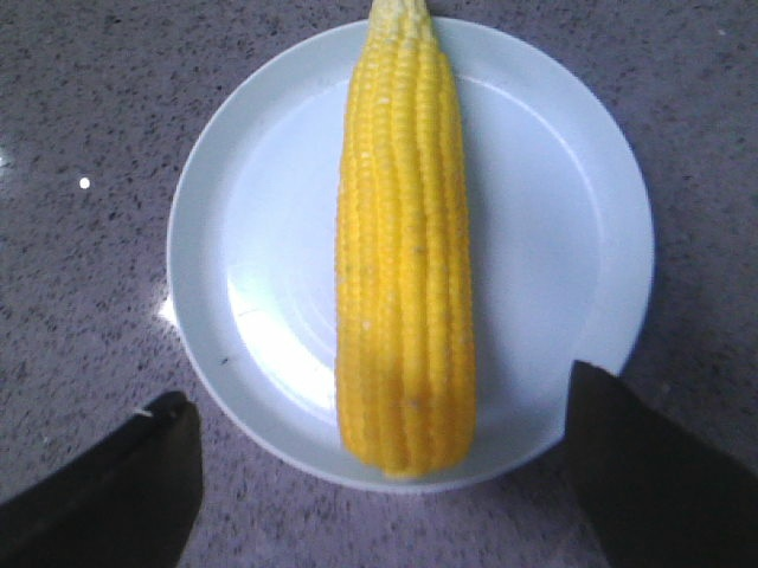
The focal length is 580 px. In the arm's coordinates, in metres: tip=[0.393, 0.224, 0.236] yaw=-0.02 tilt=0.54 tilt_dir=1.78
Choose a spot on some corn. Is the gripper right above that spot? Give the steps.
Corn: pixel (406, 373)
Where the gripper would land: (419, 405)
Error right in the picture ~ -0.003 m
Error up in the picture ~ 0.010 m
Picture right, in the arm's axes = (cos(yaw), sin(yaw)) = (cos(-0.02), sin(-0.02)) = (1.000, -0.020)
Picture up, in the arm's axes = (-sin(yaw), cos(yaw)) = (0.020, 1.000)
Move = error right * picture right + error up * picture up = -0.003 * (1.000, -0.020) + 0.010 * (0.020, 1.000) = (-0.003, 0.010) m
New position = tip + move = (0.393, 0.224) + (-0.003, 0.010) = (0.390, 0.234) m
Length of the move = sqrt((-0.003)**2 + 0.010**2) = 0.010 m
Lined up (within 0.02 m)? 0.010 < 0.02, so yes
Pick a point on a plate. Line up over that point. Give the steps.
Plate: pixel (561, 233)
Where the gripper would land: (419, 405)
Error right in the picture ~ 0.056 m
Error up in the picture ~ 0.063 m
Picture right, in the arm's axes = (cos(yaw), sin(yaw)) = (cos(-0.02), sin(-0.02)) = (1.000, -0.020)
Picture up, in the arm's axes = (-sin(yaw), cos(yaw)) = (0.020, 1.000)
Move = error right * picture right + error up * picture up = 0.056 * (1.000, -0.020) + 0.063 * (0.020, 1.000) = (0.057, 0.062) m
New position = tip + move = (0.393, 0.224) + (0.057, 0.062) = (0.450, 0.286) m
Length of the move = sqrt(0.057**2 + 0.062**2) = 0.084 m
Lined up to begin with (within 0.02 m)? 0.084 >= 0.02, so no
